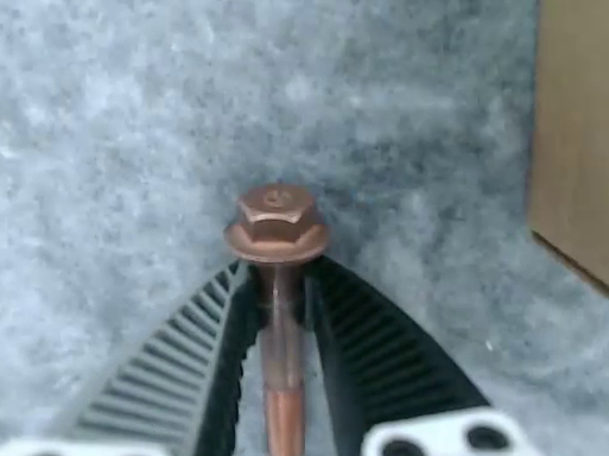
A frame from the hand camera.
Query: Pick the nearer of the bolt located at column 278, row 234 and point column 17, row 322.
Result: the bolt located at column 278, row 234
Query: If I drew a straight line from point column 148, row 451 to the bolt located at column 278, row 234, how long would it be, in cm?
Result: approx. 4.8 cm
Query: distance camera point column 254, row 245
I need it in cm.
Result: approx. 10.9 cm
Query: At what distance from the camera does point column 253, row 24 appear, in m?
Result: approx. 0.115 m
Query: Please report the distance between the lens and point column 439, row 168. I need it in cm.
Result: approx. 12.5 cm
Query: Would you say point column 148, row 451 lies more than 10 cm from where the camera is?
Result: nope
